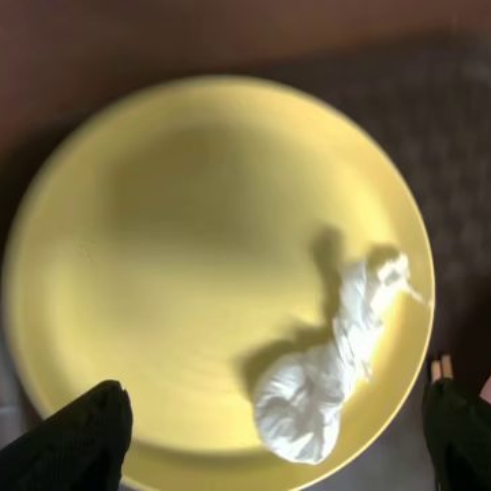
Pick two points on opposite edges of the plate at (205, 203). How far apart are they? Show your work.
Actual span ~ 18.4 cm
Opposite edges: (4, 283), (433, 283)
Apparent span = 433 - 4 = 429 px
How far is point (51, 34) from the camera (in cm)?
22.1
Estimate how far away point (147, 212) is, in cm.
20.8
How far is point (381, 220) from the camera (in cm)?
21.7
